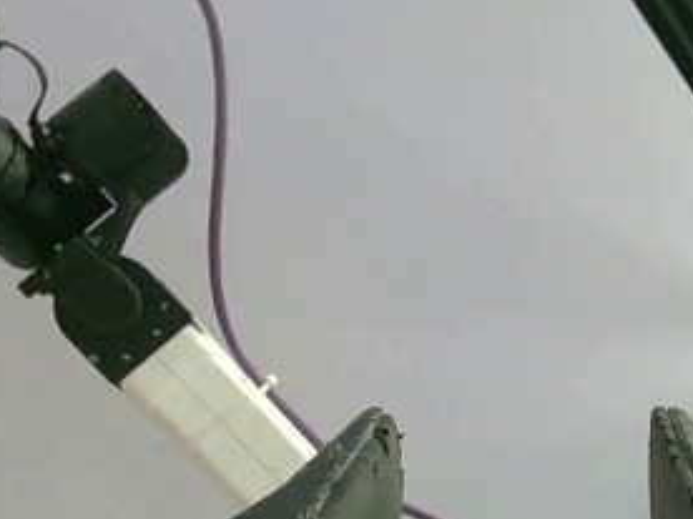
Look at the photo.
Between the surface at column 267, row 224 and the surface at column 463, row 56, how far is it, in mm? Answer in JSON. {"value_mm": 227}
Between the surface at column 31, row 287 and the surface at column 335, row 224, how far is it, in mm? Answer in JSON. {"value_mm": 341}
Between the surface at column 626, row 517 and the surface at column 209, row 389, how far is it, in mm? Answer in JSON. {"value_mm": 590}
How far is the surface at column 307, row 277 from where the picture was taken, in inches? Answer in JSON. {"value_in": 34.0}
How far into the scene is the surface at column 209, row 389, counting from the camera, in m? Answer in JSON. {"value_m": 0.580}
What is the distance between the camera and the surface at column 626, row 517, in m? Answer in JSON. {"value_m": 0.995}
